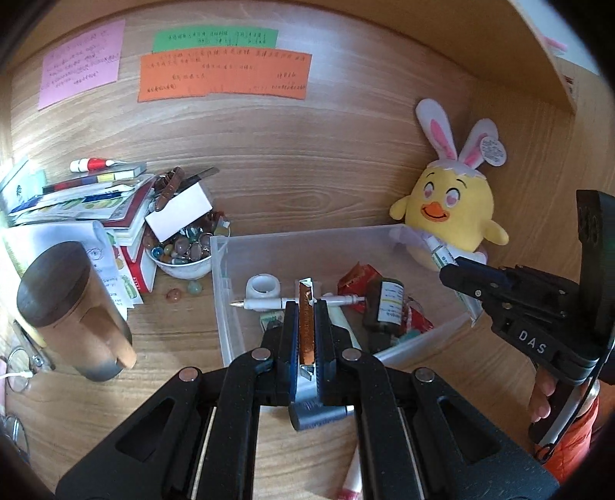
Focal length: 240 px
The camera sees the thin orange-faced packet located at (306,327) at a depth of eleven centimetres.
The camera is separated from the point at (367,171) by thirty-five centimetres.
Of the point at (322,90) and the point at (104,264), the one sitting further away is the point at (322,90).
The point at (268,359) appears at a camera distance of seven centimetres.
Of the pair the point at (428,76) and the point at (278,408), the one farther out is the point at (428,76).
